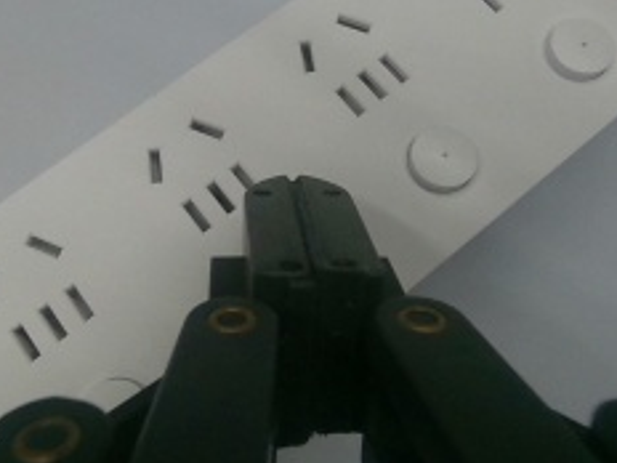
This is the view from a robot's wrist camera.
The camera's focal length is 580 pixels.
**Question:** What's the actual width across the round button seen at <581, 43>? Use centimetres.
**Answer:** 1.4 centimetres

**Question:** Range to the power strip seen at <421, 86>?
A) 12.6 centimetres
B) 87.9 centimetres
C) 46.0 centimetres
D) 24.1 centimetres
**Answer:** A)

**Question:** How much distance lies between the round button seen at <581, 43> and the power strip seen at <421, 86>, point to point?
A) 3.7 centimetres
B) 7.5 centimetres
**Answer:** A)

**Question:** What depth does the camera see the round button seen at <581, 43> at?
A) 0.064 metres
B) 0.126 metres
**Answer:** B)

